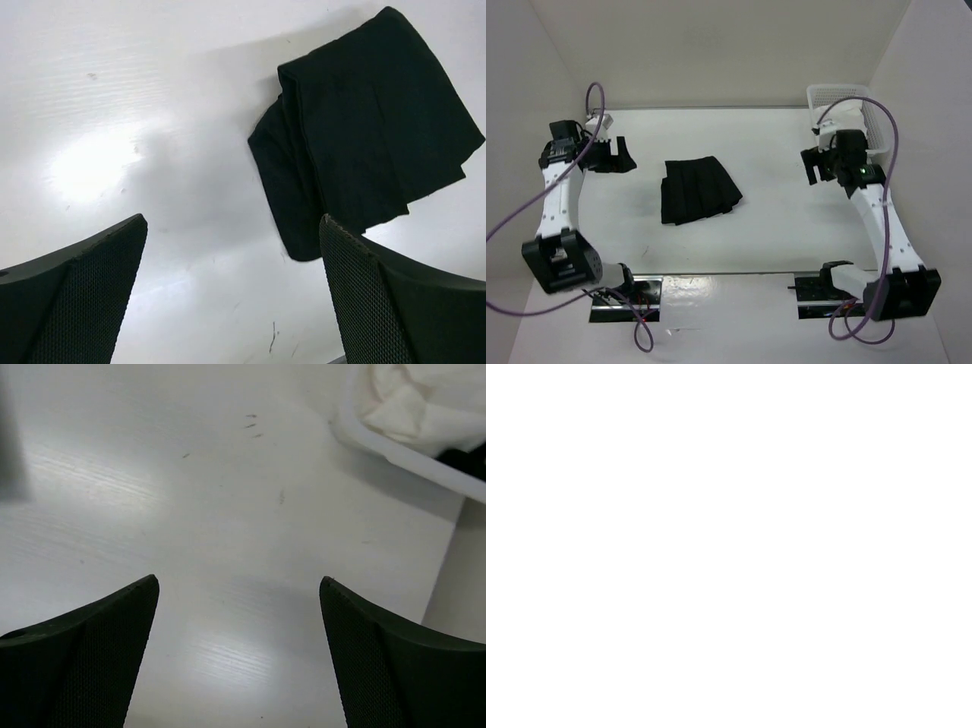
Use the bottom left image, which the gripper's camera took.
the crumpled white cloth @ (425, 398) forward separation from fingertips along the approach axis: 8 inches
